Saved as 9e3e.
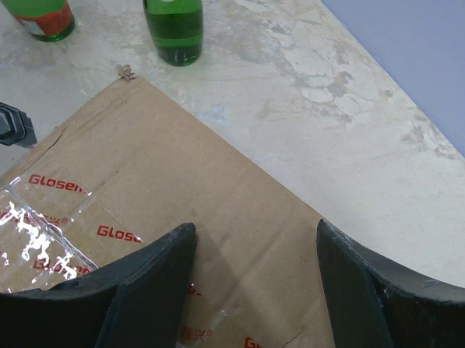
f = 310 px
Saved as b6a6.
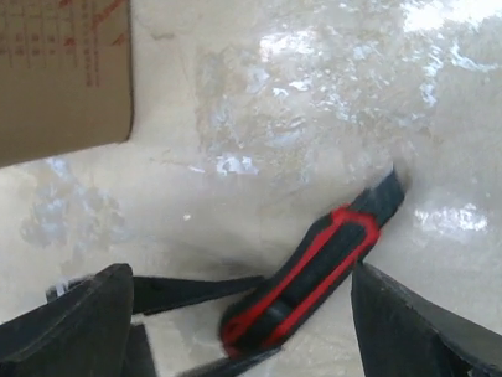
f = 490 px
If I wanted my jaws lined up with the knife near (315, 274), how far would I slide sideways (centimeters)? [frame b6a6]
Right: 4.0 cm
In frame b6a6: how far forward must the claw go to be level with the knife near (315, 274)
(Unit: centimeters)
Around 6.4 cm
